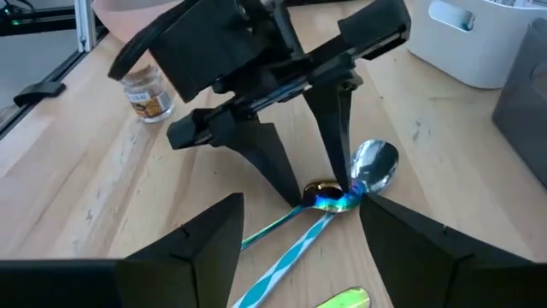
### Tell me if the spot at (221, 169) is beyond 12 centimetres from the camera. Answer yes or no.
yes

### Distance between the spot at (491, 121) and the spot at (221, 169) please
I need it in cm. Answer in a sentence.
The spot at (491, 121) and the spot at (221, 169) are 25.0 centimetres apart.

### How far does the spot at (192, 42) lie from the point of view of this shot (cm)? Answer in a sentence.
The depth at the spot at (192, 42) is 13.0 centimetres.

